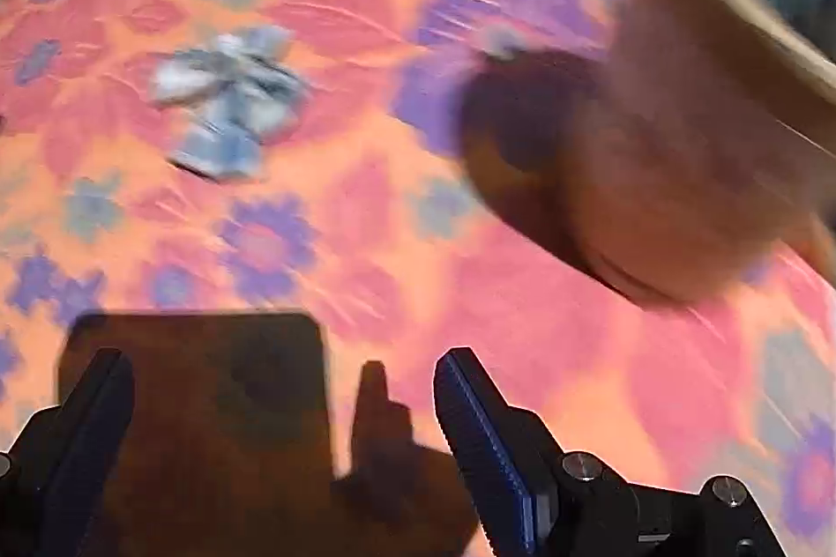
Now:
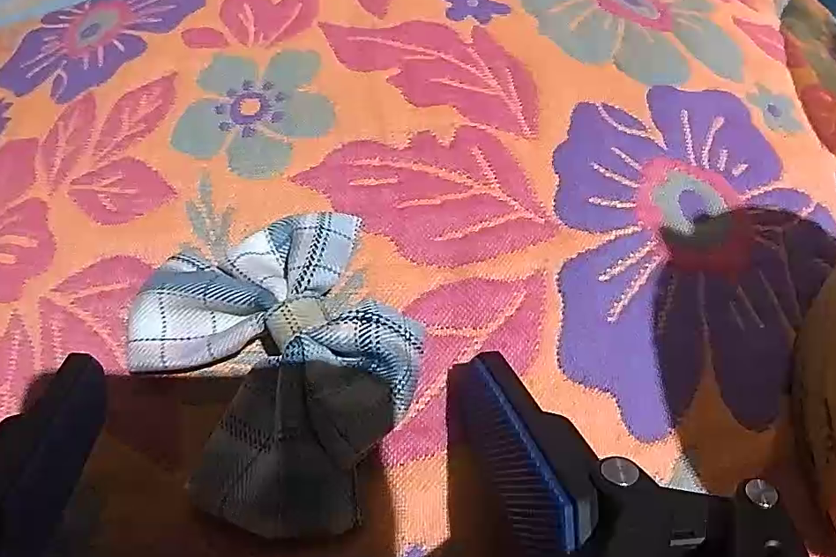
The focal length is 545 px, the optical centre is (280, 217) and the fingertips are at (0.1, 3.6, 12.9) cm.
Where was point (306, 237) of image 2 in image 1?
[259, 38]
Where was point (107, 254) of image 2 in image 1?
[142, 49]
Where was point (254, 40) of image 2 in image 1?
out of view
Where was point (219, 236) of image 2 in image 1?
[210, 37]
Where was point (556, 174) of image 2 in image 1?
[417, 18]
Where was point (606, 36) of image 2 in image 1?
out of view
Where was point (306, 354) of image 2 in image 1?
[246, 85]
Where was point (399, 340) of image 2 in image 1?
[297, 81]
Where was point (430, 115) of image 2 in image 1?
out of view
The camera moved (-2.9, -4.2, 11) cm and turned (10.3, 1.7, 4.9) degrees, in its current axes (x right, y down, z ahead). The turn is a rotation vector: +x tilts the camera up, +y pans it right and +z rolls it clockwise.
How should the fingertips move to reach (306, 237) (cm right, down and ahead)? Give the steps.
Match in image 1: (259, 38)
Lens distortion: too large to triangulate
Depth by eye ≈ 13.3 cm
Right of the camera = (x - centre x) * depth / focal length = (306 - 280) * 13.3 / 545 = 0.6 cm
Down from the camera = (y - centre y) * depth / focal length = (237 - 217) * 13.3 / 545 = 0.5 cm
From the fingertips = (right, down, depth) - fingertips = (0.6, 0.5, 13.3) - (0.1, 3.6, 12.9) = (0.5, -3.1, 0.4) cm
If I closed now, would that point be between the fingertips? no
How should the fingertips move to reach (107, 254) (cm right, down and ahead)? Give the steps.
Match in image 1: (142, 49)
Lens distortion: too large to triangulate
Depth by eye ≈ 16.2 cm
Right of the camera ≈ -5.4 cm
Down from the camera ≈ 1.1 cm
From the fingertips = (right, down, depth) - fingertips = (-5.4, 1.1, 16.2) - (0.1, 3.6, 12.9) = (-5.5, -2.5, 3.3) cm
If I closed now, would that point be between the fingertips? no
